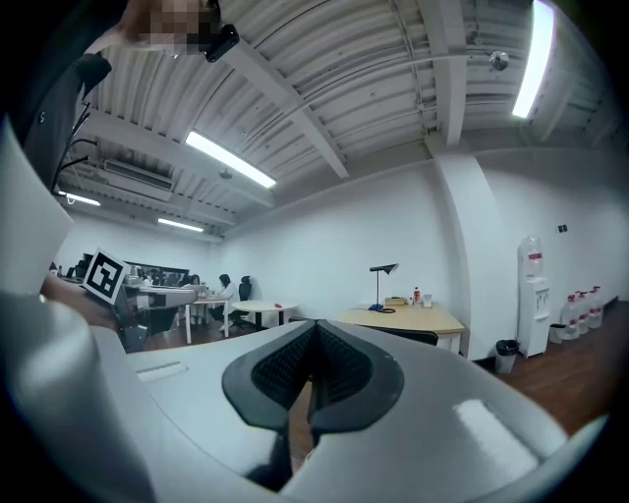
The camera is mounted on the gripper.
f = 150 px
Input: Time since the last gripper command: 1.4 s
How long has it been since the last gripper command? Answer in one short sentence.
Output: It has been 1.4 s since the last gripper command.
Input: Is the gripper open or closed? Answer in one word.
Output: Closed
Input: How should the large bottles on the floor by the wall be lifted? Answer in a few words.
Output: Upright, with a firm grip
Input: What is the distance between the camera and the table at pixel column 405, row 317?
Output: 3.5 feet
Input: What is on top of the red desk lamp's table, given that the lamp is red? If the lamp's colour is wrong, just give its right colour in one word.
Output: Black
